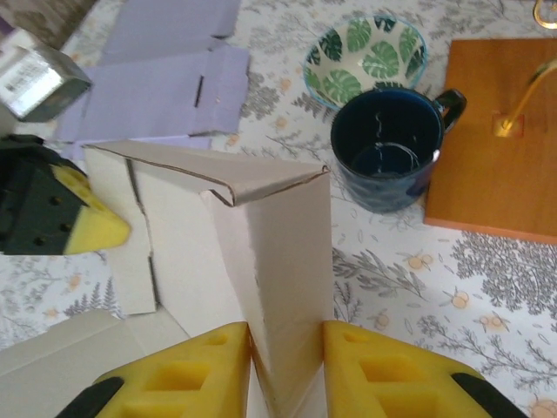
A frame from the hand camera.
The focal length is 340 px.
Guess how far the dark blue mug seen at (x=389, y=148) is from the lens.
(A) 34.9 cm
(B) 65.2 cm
(A) 34.9 cm
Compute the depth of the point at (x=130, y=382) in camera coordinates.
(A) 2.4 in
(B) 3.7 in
(A) 2.4 in
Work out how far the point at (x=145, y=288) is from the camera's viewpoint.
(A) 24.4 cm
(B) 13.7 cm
(A) 24.4 cm
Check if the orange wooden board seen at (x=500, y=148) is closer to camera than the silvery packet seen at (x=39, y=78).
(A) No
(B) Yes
(A) No
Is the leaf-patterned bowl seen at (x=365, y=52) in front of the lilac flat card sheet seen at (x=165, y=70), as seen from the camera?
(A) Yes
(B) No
(A) Yes
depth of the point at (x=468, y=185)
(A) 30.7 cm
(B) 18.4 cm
(A) 30.7 cm
